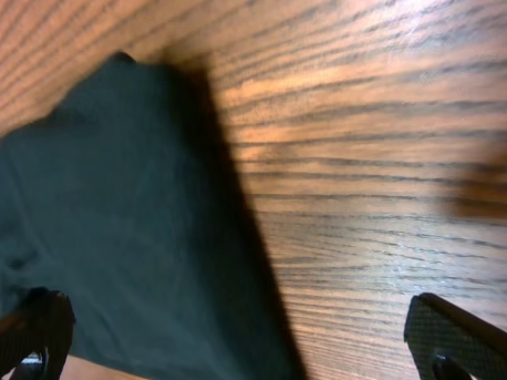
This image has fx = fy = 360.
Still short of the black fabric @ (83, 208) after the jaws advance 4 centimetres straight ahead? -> yep
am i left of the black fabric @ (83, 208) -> nope
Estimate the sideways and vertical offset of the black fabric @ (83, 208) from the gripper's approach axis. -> 8.4 centimetres left and 2.3 centimetres down
